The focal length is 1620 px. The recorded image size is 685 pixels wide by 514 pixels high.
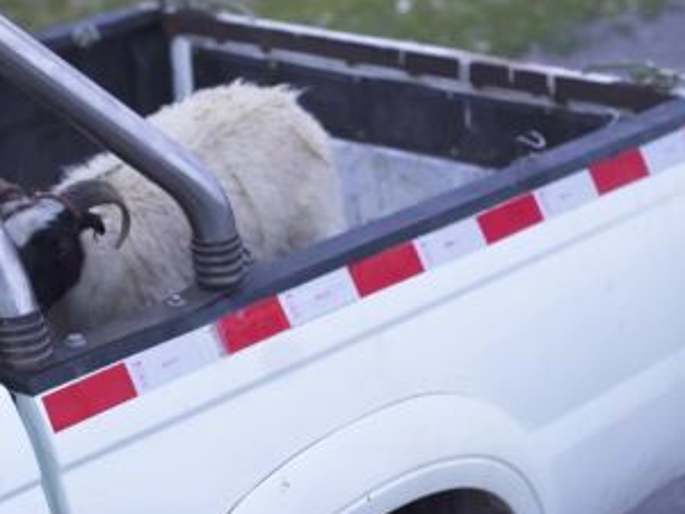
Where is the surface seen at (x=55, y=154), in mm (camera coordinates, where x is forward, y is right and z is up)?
(4847, -864, 311)

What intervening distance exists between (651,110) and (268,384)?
1373 mm

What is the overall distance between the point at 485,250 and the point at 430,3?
7.66 m

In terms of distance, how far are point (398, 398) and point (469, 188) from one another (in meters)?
0.50

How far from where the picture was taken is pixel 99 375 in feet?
8.76

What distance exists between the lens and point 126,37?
5.12 m

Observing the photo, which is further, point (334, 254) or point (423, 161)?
point (423, 161)

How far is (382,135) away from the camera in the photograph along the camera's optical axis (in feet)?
15.8

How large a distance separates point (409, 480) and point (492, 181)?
26.0 inches

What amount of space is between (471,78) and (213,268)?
1.79m

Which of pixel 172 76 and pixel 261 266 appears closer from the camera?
pixel 261 266

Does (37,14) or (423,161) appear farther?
(37,14)

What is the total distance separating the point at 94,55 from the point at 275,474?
8.14 ft

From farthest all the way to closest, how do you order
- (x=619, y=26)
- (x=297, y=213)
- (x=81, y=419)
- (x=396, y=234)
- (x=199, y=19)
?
(x=619, y=26) > (x=199, y=19) > (x=297, y=213) > (x=396, y=234) > (x=81, y=419)

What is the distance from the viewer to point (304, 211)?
4.31 m

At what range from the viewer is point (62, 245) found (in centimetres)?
321

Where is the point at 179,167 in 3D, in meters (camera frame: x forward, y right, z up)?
(2.85, -0.29, 0.16)

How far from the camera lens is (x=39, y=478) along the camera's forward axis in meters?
2.56

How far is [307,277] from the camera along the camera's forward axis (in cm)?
298

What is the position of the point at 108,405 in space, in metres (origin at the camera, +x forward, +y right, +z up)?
(2.67, -0.39, -0.25)

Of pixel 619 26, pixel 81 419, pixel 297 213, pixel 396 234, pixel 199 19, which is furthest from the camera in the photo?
pixel 619 26

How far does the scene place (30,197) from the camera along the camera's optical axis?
3260mm

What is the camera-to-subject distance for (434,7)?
10.6 metres
